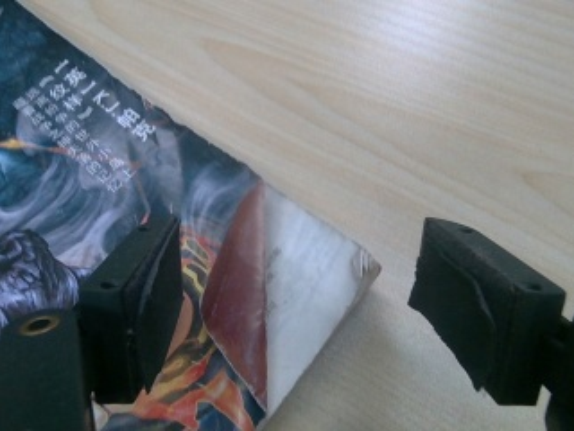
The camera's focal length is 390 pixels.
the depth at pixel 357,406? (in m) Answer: 0.123
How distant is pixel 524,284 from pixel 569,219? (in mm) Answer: 103
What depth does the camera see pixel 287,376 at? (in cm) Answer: 11.1
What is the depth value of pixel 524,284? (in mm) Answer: 68
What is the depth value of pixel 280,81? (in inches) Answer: 6.7
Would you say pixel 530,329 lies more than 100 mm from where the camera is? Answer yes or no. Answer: no
